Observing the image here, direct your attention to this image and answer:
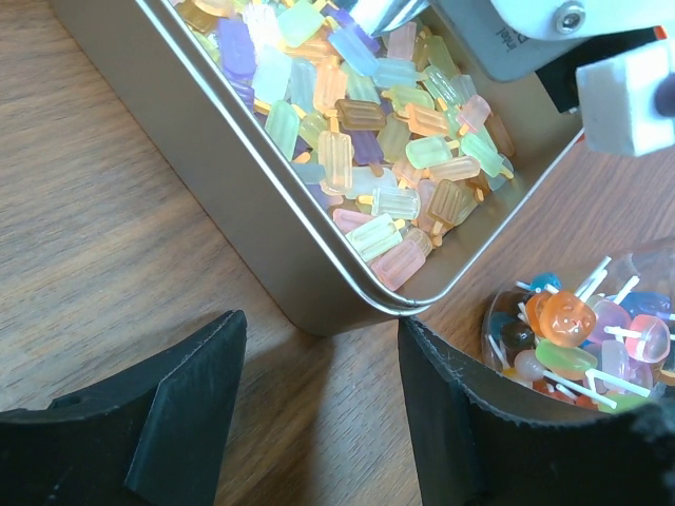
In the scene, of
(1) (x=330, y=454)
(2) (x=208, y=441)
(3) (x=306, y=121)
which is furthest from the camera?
(3) (x=306, y=121)

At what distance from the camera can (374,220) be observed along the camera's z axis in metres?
0.181

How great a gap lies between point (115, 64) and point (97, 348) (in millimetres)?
95

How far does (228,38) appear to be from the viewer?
17.5 cm

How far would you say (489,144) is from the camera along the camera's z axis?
0.239 meters

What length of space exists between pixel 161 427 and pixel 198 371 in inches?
0.84

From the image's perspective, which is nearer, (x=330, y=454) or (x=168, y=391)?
(x=168, y=391)

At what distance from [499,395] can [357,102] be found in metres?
0.161

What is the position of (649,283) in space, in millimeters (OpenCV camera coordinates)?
(136, 12, 181)

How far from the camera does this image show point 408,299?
119 mm

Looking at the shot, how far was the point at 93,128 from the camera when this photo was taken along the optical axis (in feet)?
0.482

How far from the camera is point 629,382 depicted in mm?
163

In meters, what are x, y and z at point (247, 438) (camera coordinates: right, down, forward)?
(-0.034, 0.063, 0.142)

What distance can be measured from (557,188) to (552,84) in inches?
8.49

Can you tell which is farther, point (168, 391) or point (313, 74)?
point (313, 74)

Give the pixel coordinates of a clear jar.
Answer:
(580, 337)

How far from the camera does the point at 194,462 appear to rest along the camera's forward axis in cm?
9.7

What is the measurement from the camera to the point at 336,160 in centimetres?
18.5
